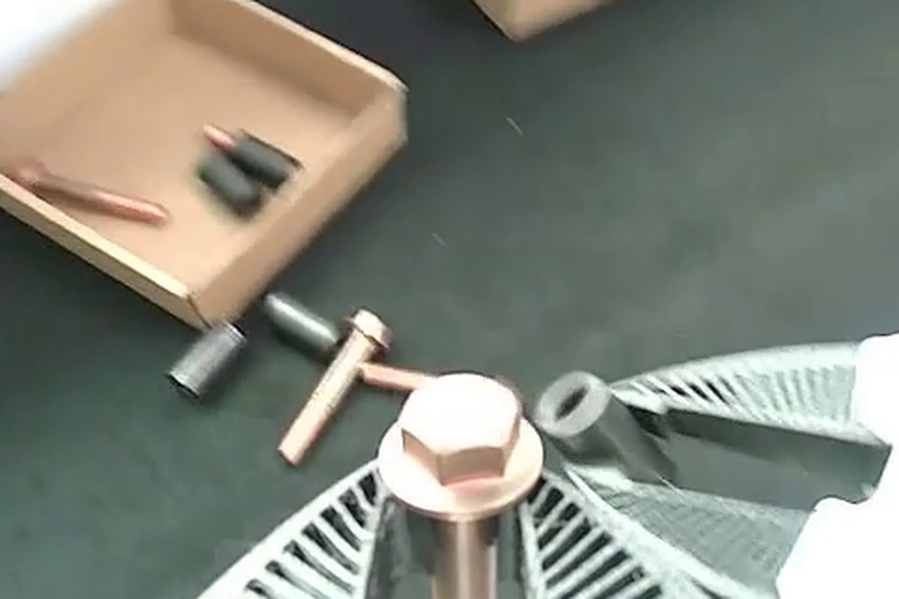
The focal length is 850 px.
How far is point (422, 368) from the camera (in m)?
0.400
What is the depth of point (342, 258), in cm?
42.4
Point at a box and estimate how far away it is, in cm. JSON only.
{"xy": [295, 193], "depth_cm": 40.3}
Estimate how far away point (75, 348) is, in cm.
38.3
